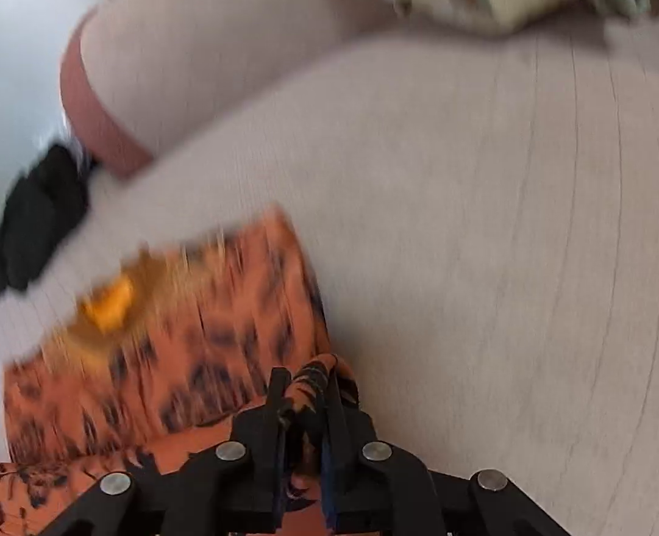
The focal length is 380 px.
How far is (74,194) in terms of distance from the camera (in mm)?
427

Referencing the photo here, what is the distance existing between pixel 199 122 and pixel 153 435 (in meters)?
0.367

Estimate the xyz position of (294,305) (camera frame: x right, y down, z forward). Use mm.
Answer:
(-19, 21, 204)

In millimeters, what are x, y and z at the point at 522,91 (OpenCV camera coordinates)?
(156, -140, 245)

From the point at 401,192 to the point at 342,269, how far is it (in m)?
0.068

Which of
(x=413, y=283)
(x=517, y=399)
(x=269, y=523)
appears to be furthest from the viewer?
(x=413, y=283)

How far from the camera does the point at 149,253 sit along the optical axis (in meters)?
0.336

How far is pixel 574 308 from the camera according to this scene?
0.576 feet

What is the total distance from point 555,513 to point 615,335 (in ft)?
0.326

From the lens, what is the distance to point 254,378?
20.6 cm

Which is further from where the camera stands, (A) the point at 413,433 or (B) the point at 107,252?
(B) the point at 107,252

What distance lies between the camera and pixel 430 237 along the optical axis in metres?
0.233

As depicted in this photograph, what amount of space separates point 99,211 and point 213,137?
0.212 metres

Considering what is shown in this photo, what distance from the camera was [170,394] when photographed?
0.232 meters

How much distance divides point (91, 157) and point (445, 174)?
51.5 cm

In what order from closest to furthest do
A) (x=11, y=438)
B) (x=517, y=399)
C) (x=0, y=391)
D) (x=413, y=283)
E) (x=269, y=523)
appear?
1. (x=269, y=523)
2. (x=517, y=399)
3. (x=413, y=283)
4. (x=11, y=438)
5. (x=0, y=391)

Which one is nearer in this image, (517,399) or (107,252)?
(517,399)

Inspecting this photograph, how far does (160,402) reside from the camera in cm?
23.5

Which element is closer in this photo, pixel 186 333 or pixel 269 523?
pixel 269 523

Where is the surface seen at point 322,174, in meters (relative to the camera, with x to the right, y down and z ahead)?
(-0.005, -0.075, 0.294)

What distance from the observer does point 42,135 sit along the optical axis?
619 millimetres

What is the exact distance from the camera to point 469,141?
248mm

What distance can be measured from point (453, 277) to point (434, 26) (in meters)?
0.282
